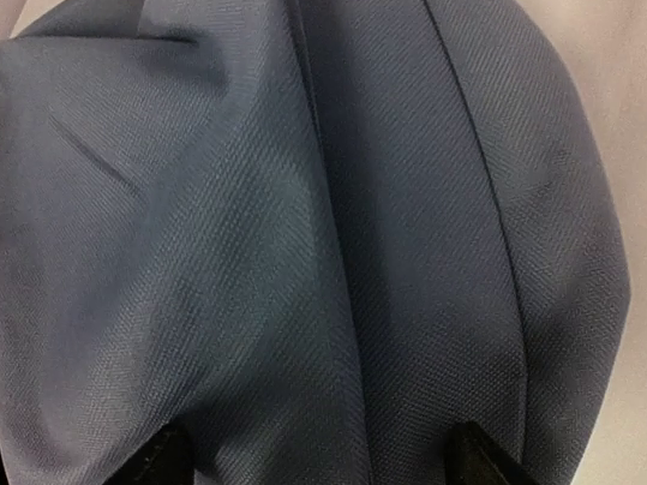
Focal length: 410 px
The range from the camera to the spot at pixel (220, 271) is 10.1 cm.
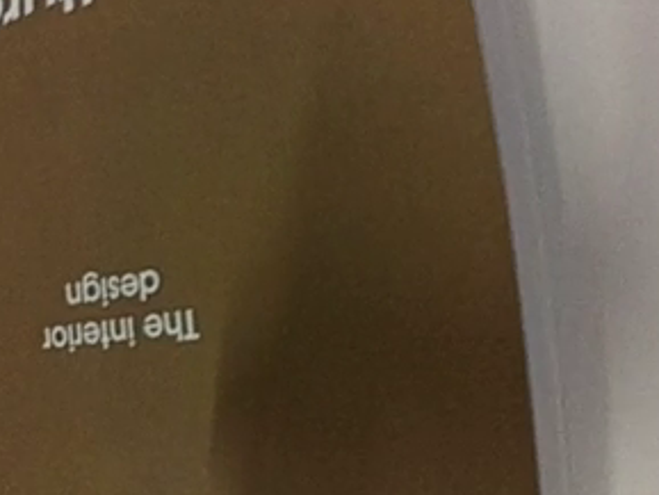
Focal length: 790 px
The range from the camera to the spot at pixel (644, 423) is 15.2 cm.
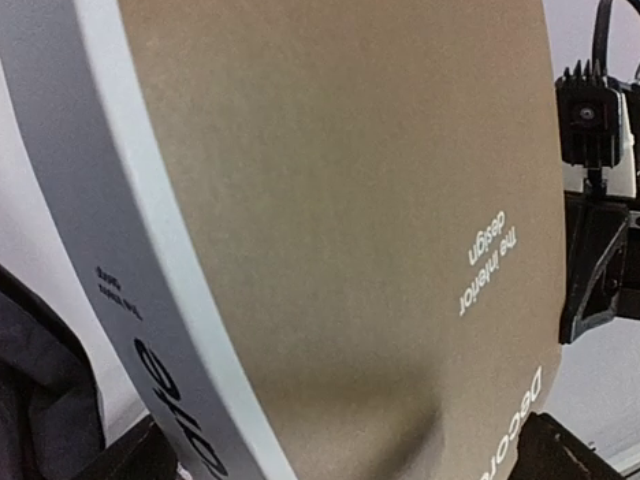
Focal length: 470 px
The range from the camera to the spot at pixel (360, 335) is 7.4 cm.
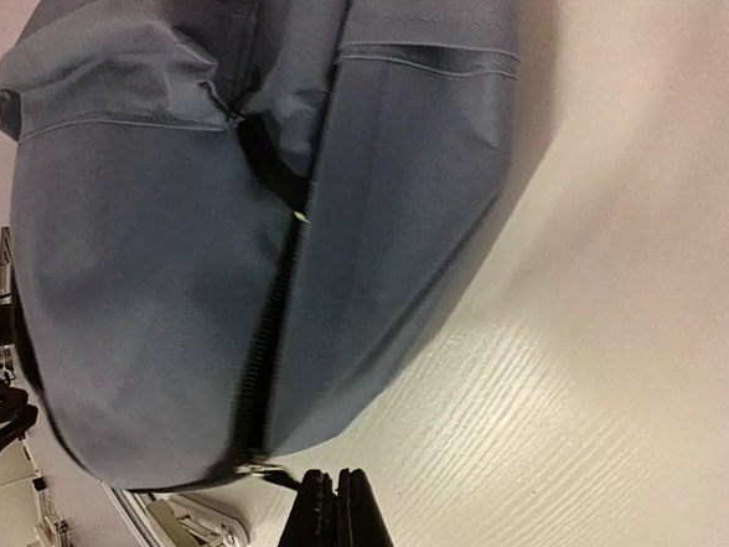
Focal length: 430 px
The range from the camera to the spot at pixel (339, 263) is 15.1 cm.
